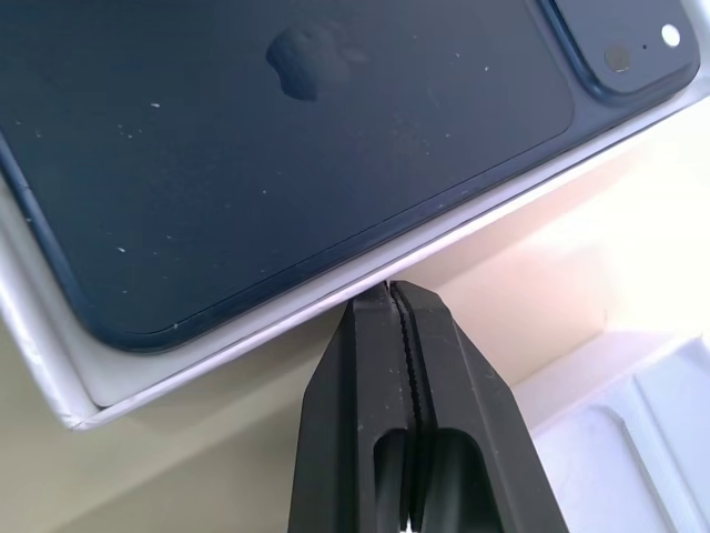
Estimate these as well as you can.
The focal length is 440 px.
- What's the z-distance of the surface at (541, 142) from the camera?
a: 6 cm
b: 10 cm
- b: 10 cm
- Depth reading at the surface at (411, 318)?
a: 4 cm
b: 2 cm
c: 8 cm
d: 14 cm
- c: 8 cm
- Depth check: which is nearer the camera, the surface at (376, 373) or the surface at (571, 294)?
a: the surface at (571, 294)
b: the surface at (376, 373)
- b: the surface at (376, 373)
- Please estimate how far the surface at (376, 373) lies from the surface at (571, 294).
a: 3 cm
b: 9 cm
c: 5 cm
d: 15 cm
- b: 9 cm
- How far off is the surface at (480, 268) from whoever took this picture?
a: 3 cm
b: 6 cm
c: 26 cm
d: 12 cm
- d: 12 cm
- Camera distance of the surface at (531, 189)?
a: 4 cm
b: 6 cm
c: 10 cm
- c: 10 cm
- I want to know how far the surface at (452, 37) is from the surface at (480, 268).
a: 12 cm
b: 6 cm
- b: 6 cm
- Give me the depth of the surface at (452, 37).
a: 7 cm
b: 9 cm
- b: 9 cm
